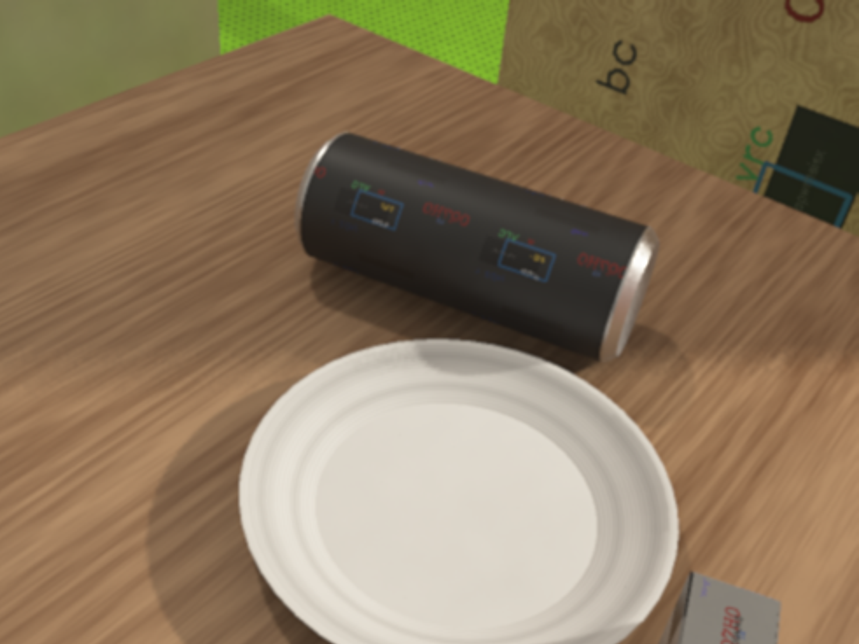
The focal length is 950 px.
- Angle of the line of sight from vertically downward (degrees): 50
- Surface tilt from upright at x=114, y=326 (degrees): 90
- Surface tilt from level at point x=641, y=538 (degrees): 27
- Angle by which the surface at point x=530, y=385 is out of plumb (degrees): 63
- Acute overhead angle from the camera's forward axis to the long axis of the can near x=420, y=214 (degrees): 69
